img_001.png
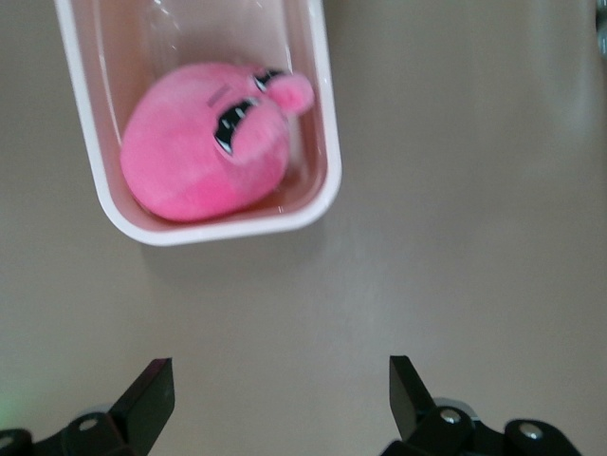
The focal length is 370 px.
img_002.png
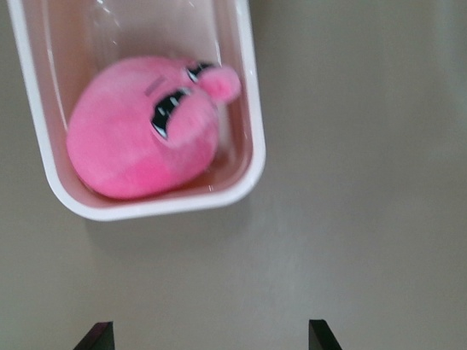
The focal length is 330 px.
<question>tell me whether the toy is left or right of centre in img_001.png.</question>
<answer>left</answer>
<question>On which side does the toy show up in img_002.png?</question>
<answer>left</answer>
